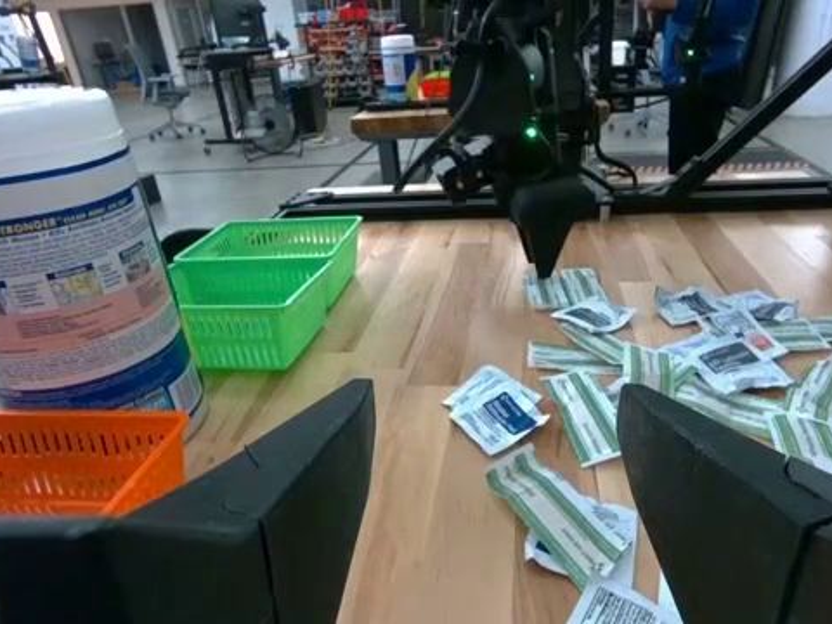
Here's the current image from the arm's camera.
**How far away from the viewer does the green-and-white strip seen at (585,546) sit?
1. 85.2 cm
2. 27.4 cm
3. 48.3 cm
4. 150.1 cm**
2.

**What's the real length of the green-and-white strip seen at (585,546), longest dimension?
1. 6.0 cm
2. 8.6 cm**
2.

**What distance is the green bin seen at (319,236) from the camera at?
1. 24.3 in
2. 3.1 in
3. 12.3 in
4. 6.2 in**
1.

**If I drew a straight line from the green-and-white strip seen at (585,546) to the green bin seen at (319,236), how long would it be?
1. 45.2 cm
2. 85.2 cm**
1.

